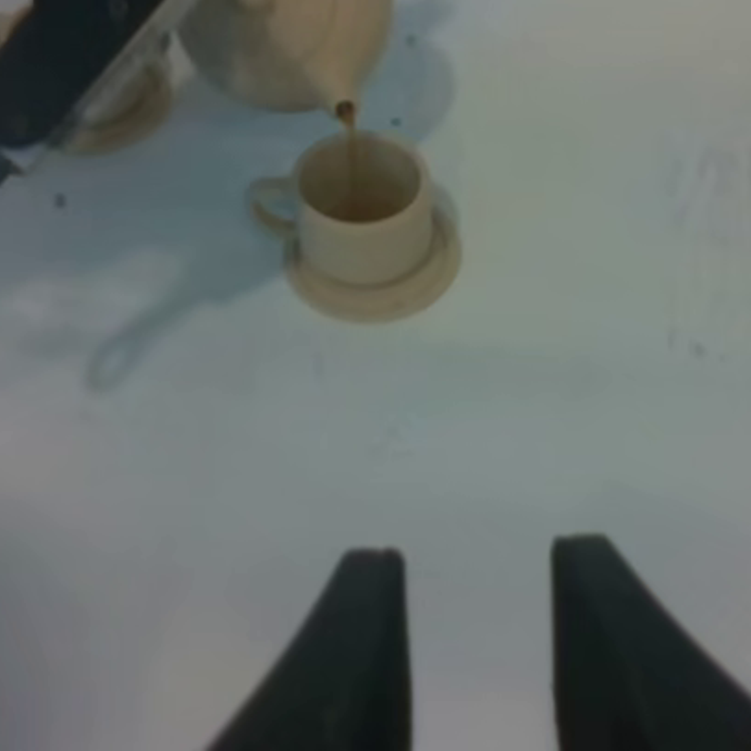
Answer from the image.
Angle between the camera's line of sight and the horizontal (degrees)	54
